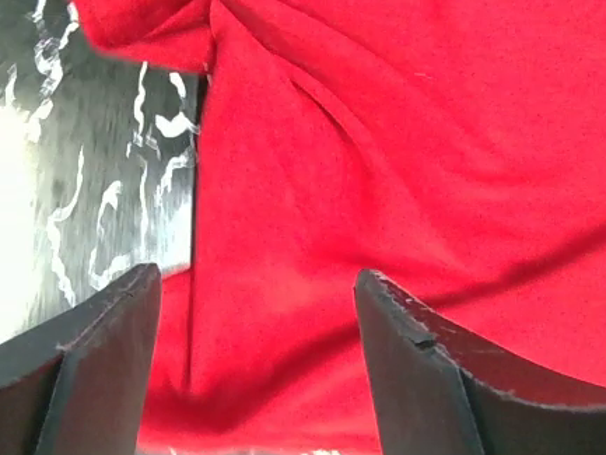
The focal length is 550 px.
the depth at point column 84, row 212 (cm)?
26.5 centimetres
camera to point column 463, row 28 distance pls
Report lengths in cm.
29.3 centimetres
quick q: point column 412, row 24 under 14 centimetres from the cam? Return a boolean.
False
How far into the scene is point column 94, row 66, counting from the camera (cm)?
24.7 centimetres
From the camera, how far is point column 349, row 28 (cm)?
27.5 centimetres
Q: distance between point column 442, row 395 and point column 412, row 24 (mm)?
241 millimetres
